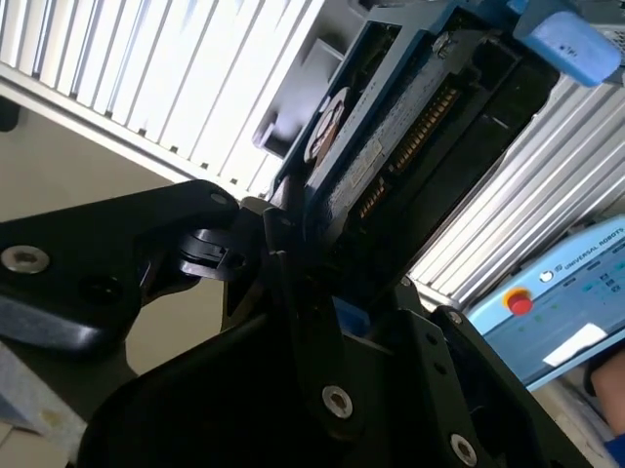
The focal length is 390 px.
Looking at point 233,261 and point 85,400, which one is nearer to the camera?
point 85,400

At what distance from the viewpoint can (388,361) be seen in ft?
0.307

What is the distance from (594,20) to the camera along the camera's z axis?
32.4cm

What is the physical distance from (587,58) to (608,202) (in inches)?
20.72

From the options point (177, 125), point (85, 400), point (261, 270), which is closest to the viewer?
point (85, 400)

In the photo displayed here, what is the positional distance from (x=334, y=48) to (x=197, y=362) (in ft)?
1.295

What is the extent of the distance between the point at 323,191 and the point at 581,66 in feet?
0.262

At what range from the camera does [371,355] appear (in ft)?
0.302

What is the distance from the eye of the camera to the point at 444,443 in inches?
2.67

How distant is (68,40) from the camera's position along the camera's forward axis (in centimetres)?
40.7

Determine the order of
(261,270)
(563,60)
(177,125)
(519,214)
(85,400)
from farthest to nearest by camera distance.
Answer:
(519,214)
(177,125)
(261,270)
(563,60)
(85,400)

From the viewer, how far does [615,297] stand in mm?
536

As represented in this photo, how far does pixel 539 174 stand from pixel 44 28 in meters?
0.584

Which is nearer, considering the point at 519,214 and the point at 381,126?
the point at 381,126

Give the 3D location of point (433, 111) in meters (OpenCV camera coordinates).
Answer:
(0.031, -0.031, 0.099)

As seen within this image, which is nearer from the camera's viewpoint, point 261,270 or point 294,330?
point 294,330

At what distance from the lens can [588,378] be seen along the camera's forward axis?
755mm

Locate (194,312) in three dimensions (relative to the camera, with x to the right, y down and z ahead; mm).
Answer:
(-420, 292, 1401)

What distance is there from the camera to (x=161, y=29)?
39.9cm

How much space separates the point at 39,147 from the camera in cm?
130.9

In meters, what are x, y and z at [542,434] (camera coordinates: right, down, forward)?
(0.051, 0.045, 0.085)

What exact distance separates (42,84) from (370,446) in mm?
521

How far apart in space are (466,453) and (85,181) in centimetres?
156.0
